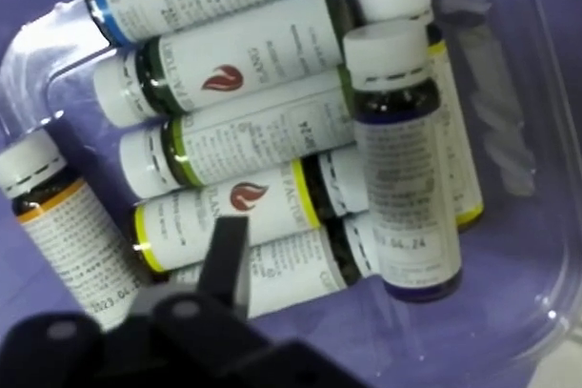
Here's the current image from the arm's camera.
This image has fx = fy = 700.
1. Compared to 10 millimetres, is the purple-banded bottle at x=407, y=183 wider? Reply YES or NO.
YES
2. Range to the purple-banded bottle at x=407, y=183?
approximately 18.8 centimetres
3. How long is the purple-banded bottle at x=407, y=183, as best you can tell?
approximately 8.0 centimetres
